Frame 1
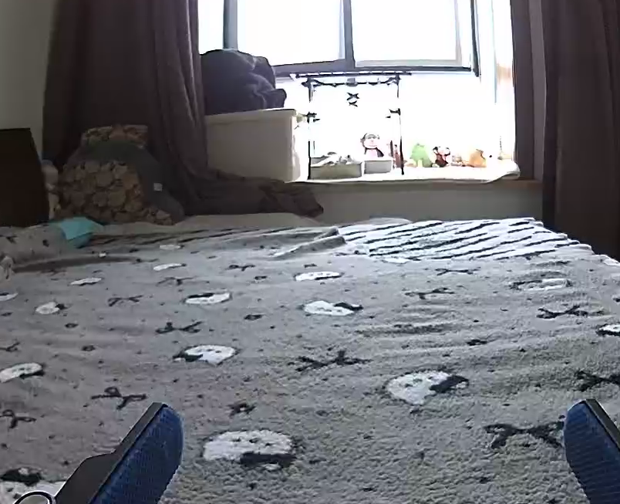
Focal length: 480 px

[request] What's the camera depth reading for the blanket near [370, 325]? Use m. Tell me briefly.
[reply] It's 0.71 meters away.
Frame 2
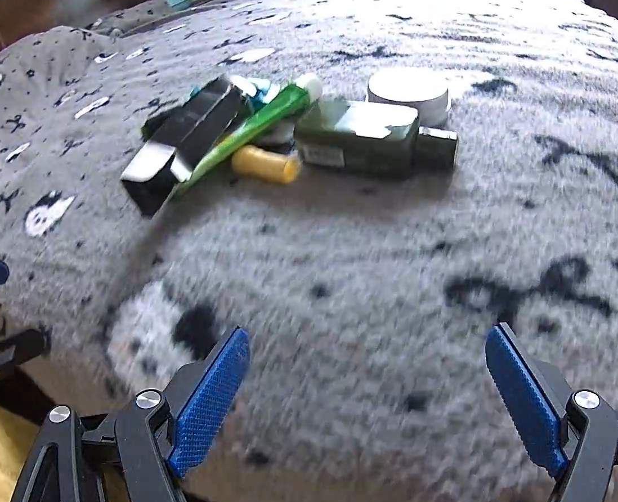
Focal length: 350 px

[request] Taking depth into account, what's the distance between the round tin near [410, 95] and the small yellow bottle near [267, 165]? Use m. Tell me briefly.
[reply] They're about 0.12 meters apart.
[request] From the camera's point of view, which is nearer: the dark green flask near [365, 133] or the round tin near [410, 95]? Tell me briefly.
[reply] The dark green flask is the nearer one.
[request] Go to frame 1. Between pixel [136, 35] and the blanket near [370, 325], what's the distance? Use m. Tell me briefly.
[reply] About 1.70 meters.
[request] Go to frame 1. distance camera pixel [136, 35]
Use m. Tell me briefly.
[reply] The camera is 1.77 meters from pixel [136, 35].
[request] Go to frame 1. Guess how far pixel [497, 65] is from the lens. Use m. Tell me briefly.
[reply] 1.96 meters or so.
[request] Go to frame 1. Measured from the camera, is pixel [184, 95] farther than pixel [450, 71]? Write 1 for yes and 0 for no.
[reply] 0
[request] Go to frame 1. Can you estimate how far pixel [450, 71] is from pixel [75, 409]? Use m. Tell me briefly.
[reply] The distance is about 2.43 meters.
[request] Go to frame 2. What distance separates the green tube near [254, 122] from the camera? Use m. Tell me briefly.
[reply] About 0.25 meters from the camera.
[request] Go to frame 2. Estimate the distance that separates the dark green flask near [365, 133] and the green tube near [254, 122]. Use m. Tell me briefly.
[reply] Best guess: 0.10 meters.
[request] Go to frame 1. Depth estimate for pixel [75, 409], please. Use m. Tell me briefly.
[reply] About 0.52 meters from the camera.
